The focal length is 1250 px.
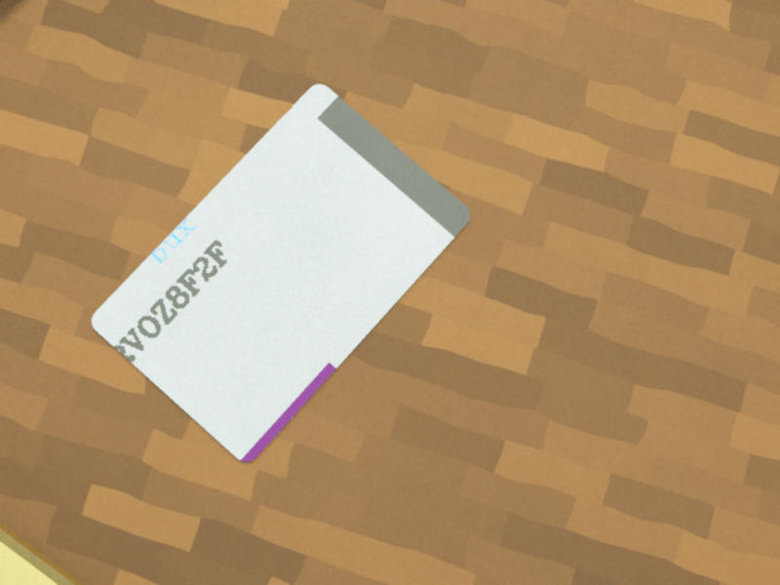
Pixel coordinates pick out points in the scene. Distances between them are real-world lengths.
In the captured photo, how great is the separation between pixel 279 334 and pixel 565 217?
0.079 m

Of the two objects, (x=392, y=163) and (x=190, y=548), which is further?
(x=392, y=163)

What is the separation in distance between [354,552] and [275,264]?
74 millimetres

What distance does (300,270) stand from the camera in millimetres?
315

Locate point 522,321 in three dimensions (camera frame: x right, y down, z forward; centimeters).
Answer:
(3.3, 0.7, 31.6)

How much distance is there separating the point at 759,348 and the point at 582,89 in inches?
3.20

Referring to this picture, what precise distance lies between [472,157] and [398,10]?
1.76 inches

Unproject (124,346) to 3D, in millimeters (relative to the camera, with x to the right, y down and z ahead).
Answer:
(-66, 13, 308)

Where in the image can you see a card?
[281,271]

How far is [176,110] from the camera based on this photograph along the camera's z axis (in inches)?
12.67

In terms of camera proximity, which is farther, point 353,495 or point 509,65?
point 509,65

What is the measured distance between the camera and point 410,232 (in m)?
0.318

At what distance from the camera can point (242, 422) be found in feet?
1.005

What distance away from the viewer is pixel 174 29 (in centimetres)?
32.6

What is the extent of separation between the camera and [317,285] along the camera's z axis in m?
0.314

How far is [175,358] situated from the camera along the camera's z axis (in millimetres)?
309

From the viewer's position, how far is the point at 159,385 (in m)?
0.307

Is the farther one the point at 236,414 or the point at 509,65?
the point at 509,65
